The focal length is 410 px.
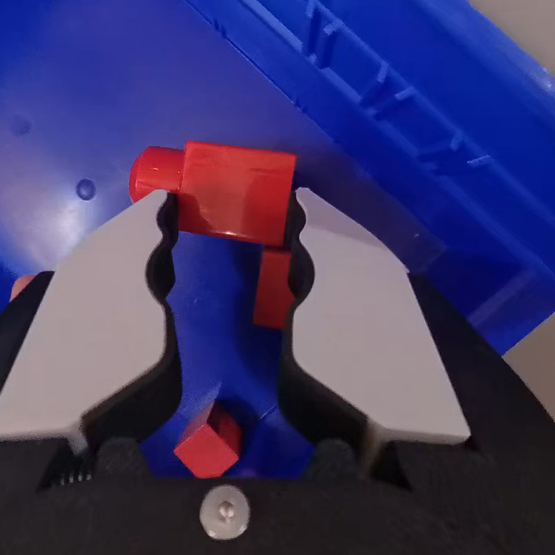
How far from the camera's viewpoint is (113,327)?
0.078 meters

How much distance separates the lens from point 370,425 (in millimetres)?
68

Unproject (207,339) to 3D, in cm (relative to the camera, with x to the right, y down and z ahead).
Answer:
(-3.3, 2.7, 19.1)

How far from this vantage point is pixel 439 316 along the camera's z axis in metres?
0.088

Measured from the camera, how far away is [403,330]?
84 mm

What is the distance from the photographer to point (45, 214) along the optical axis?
0.593 ft

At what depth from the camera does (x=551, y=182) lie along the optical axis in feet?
0.296

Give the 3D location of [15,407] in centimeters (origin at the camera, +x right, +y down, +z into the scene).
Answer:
(-4.2, 2.0, 6.4)

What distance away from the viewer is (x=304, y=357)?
77 millimetres

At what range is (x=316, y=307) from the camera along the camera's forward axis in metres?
0.087

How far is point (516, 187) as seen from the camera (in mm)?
100
